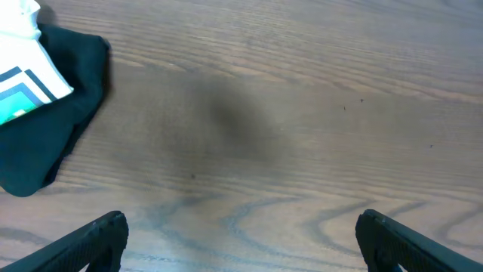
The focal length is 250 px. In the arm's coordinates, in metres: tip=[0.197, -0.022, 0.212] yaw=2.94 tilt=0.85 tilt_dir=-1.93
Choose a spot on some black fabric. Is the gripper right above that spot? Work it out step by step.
Black fabric: pixel (39, 136)
Spot straight below the gripper: (211, 229)
Offset right in the image: about -0.198 m
Offset up in the image: about 0.093 m
Image right, in the arm's axes = (cos(yaw), sin(yaw)) = (cos(2.94), sin(2.94)) = (-0.980, 0.200)
Image up, in the arm's axes = (-sin(yaw), cos(yaw)) = (-0.200, -0.980)
Move = offset right * image right + offset up * image up = -0.198 * (-0.980, 0.200) + 0.093 * (-0.200, -0.980) = (0.175, -0.131) m
Goal = tip + move = (0.197, -0.022) + (0.175, -0.131) = (0.372, -0.153) m
Distance to move = sqrt(0.175^2 + (-0.131)^2) = 0.219 m
Lined up (within 0.02 m)? 0.219 >= 0.02, so no
